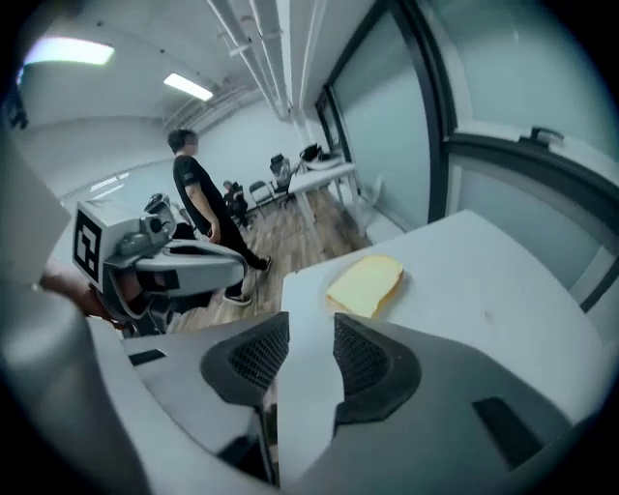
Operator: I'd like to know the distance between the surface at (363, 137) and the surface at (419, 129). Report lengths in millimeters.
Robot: About 881 millimeters, straight-line.
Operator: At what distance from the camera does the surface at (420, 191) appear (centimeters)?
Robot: Roughly 90.6 centimeters.
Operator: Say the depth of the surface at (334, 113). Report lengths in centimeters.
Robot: Close to 154.2 centimeters.
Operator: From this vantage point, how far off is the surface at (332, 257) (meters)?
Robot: Looks like 1.478 meters.
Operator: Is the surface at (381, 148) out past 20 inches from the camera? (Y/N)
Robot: Y
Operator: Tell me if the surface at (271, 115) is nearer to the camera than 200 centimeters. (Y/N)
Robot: N
